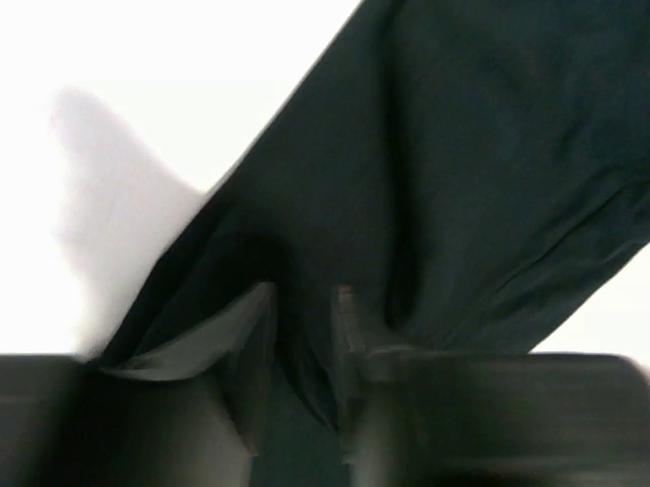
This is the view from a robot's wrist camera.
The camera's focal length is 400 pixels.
Out of the surface at <616, 207> and the surface at <373, 236>, which one is the farther away? the surface at <616, 207>
What distance is the surface at <118, 25> from the camera at (millimetres)? around 134 mm
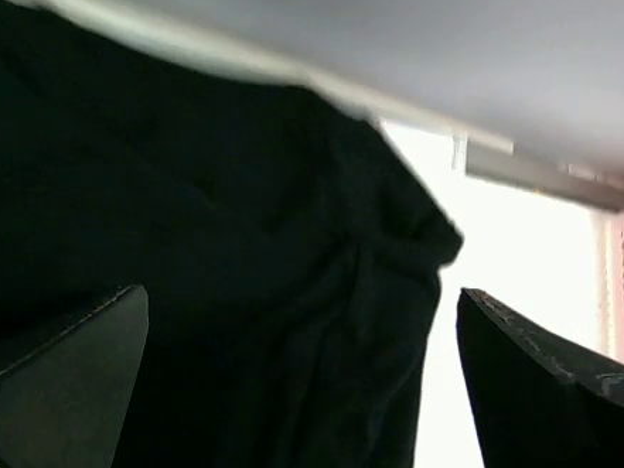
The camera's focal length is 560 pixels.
Out of the surface at <340, 446> and the surface at <450, 142>, which one is the farther away? the surface at <450, 142>
What distance is the surface at <139, 30> from the camera at (millimetres)? around 209 mm
